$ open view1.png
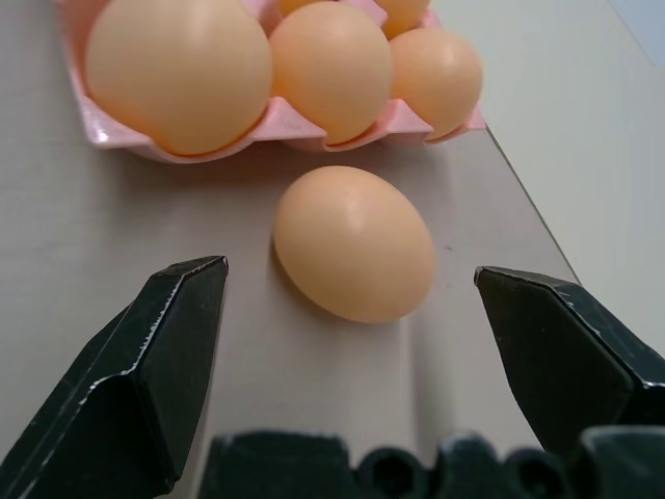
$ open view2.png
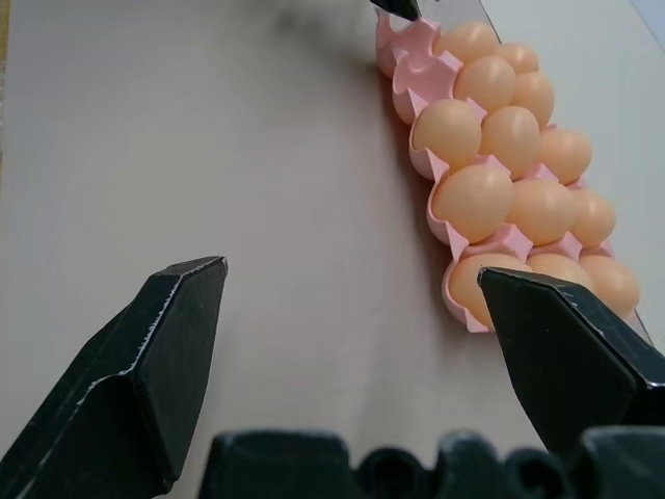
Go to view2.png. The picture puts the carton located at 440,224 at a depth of 222 mm.
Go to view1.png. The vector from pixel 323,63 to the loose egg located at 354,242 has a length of 51 mm.
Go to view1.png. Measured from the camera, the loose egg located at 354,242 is 105 mm away.
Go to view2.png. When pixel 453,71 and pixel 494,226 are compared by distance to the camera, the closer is pixel 494,226.
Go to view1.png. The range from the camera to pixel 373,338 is 127 mm.
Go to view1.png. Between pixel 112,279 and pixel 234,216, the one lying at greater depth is pixel 234,216.
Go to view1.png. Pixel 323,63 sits 114 mm from the camera.
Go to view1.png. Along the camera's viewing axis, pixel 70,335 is 92 mm out.
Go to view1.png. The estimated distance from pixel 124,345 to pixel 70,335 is 43 mm.
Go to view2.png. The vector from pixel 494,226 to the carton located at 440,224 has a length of 28 mm.
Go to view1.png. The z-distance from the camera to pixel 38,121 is 109 mm.
